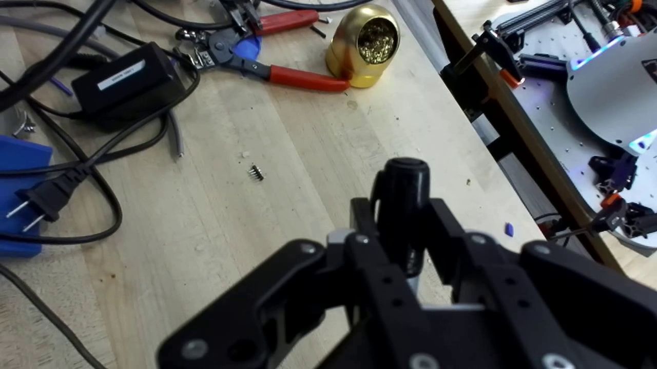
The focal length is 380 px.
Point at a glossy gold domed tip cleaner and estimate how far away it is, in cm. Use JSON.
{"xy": [363, 46], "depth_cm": 37.8}
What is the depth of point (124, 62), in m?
0.285
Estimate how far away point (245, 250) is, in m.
0.302
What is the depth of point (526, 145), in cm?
60.2
